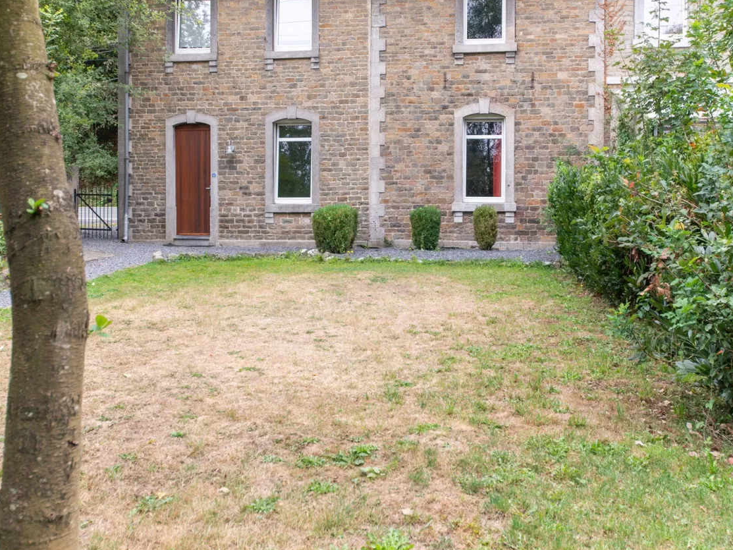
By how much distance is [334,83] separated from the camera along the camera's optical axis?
1401cm

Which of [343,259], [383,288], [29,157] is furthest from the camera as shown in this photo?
[343,259]

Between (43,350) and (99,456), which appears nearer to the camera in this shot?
(43,350)

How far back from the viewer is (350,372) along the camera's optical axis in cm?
491

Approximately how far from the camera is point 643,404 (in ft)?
13.8

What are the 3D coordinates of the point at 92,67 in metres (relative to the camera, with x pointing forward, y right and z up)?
(13.80, -5.70, 4.32)

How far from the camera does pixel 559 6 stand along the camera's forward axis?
1337 cm

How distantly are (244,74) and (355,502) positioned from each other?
12.8 metres

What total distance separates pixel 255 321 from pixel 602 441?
392 cm

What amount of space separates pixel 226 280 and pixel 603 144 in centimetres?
811

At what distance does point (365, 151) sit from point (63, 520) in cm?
1276

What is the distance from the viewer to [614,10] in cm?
1326

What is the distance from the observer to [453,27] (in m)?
13.7

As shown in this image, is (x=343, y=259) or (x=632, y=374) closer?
(x=632, y=374)

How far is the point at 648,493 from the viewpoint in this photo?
2918 millimetres

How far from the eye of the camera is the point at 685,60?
6.77 m

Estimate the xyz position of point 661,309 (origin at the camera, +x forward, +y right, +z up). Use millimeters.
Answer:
(5166, 2278, -263)

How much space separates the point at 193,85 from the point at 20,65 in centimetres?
1367

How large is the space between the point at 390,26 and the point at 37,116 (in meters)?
13.2

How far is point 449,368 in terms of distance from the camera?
5005 mm

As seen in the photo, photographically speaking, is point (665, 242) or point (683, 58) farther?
point (683, 58)

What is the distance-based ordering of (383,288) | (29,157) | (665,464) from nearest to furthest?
1. (29,157)
2. (665,464)
3. (383,288)

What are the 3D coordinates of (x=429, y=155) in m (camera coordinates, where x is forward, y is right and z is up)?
(13.86, 1.30, 2.49)
